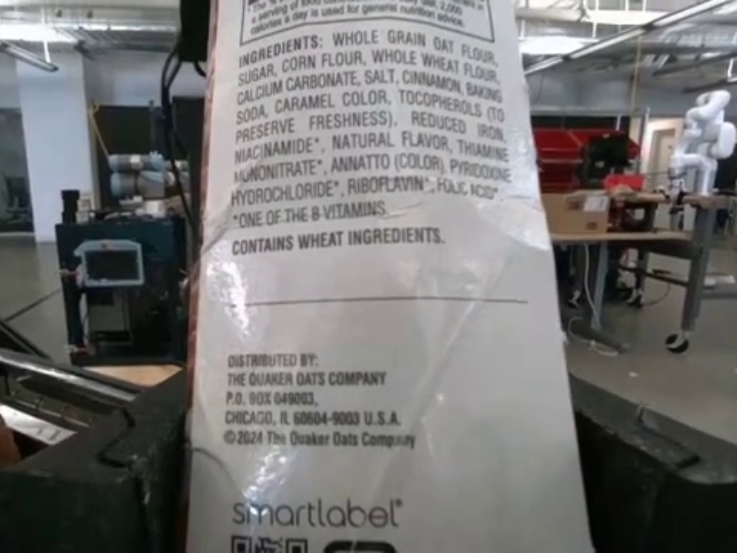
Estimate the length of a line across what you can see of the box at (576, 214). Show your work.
True size: about 23.7 cm
Edge pixels: (575, 193), (577, 232)
Apparent size = sqrt((577 - 575)^2 + (232 - 193)^2) = 39 px
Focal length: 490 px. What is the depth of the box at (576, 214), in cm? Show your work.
Distance = focal length * true size / apparent size = 490 * 23.7 / 39 = 297.8 cm
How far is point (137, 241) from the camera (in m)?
2.409
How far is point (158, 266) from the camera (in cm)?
249.1
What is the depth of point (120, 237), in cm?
241.8
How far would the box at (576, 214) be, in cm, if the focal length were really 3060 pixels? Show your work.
Distance = focal length * true size / apparent size = 3060 * 23.7 / 39 = 1859.5 cm
